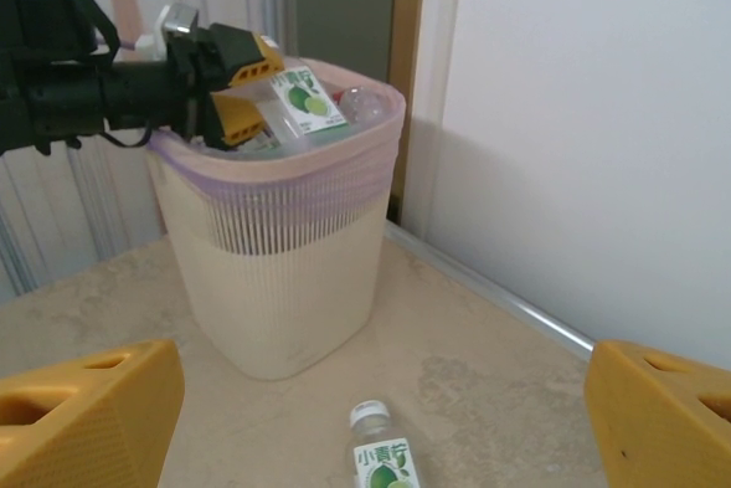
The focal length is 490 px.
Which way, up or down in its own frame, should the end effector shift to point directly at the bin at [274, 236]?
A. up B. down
B.
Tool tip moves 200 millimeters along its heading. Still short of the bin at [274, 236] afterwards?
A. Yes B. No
A.
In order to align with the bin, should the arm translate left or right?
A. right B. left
B.
